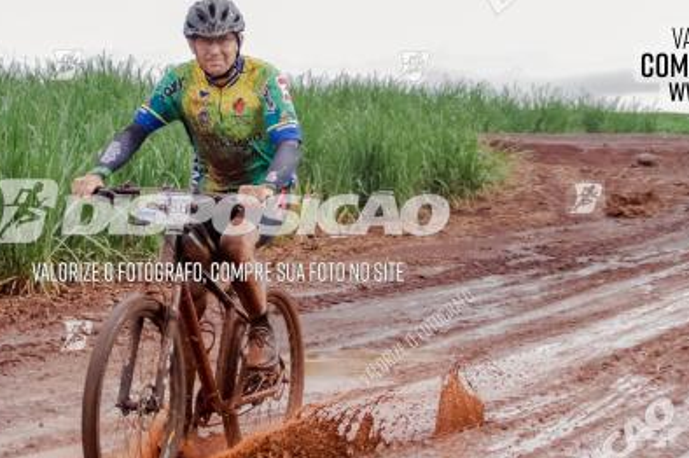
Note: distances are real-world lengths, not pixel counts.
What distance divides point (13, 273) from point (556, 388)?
16.3ft

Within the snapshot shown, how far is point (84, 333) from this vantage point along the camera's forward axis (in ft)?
33.4

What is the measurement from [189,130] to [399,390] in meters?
2.63

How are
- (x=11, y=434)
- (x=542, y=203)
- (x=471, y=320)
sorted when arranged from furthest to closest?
(x=542, y=203)
(x=471, y=320)
(x=11, y=434)

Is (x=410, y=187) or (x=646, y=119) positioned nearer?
(x=410, y=187)

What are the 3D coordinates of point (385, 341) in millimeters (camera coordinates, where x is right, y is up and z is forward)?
(326, -906, 10620)

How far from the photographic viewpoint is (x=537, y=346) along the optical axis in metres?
10.4

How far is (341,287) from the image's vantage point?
13.4 m

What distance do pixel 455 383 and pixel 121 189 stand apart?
301cm

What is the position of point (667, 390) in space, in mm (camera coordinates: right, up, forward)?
(2136, -1077, 8944)

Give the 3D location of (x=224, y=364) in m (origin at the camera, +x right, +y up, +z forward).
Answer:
(-0.63, -0.71, 6.89)

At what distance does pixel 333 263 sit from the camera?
49.4 ft

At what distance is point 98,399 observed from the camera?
5666 millimetres

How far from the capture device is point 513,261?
15672 mm

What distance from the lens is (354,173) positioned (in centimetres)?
1908

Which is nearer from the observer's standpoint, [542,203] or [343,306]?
[343,306]

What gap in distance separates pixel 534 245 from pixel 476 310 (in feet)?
16.5

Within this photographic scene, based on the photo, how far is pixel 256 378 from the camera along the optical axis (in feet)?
23.1

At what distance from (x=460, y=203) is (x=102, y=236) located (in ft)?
29.1

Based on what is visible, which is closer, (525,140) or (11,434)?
(11,434)

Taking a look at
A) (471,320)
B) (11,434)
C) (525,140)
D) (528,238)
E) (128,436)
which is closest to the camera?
(128,436)

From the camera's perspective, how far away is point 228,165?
22.9 ft

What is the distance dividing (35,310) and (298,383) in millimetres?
3756
